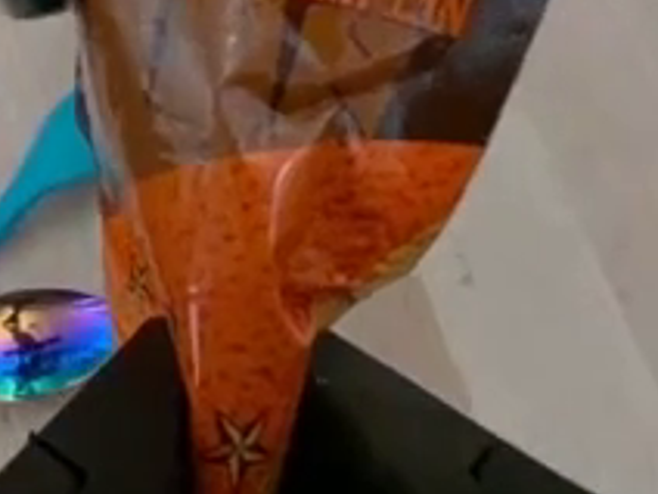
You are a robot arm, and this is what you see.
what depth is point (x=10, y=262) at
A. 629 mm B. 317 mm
B.

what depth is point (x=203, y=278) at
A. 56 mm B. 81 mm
B.

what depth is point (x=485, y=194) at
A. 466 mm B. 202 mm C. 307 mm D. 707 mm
C.

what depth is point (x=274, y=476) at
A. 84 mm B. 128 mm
A.

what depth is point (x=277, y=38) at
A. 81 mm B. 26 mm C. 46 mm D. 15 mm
A.

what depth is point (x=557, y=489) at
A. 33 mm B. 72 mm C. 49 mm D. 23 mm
B.

